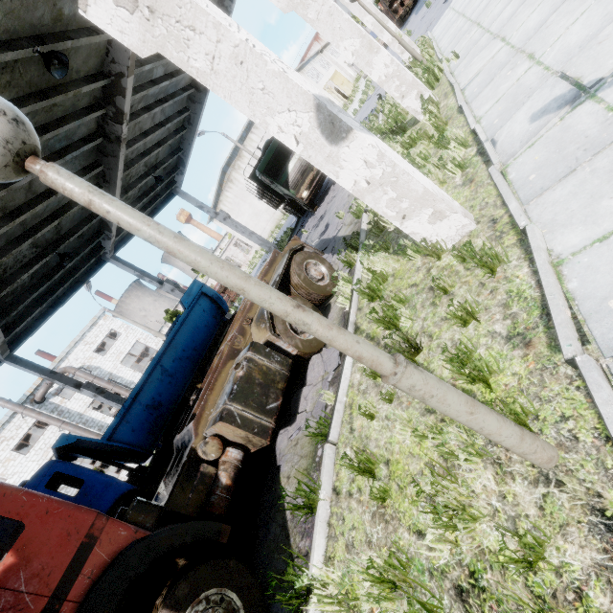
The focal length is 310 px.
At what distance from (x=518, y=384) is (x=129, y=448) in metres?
8.65

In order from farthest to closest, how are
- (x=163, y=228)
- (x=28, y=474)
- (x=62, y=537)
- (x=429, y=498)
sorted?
(x=28, y=474) → (x=62, y=537) → (x=429, y=498) → (x=163, y=228)

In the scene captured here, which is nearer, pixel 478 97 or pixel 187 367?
pixel 478 97

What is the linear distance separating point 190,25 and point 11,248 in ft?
32.8

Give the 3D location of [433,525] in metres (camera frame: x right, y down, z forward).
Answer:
(0.92, 1.58, 2.21)

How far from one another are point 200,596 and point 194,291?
8820 mm

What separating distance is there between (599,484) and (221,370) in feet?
15.9

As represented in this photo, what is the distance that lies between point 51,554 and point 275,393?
9.30 feet

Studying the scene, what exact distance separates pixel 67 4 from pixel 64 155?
12.8ft

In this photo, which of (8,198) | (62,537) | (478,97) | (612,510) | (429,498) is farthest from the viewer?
(8,198)

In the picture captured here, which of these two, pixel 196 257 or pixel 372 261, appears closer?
pixel 196 257

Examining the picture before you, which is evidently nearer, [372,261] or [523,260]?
[523,260]

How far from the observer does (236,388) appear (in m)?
4.45

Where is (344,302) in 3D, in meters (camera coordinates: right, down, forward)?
(0.75, -0.09, 6.05)

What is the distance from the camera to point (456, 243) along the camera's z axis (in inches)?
160

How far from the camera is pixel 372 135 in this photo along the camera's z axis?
357 cm

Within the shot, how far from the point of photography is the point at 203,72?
3266mm

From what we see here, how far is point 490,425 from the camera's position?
178 centimetres

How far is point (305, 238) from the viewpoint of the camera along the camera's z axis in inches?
605

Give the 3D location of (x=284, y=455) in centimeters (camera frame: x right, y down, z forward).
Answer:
(-37, 256, 527)

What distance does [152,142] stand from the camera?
14539 mm

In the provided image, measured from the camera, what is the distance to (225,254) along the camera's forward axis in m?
52.9

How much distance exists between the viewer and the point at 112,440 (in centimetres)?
761
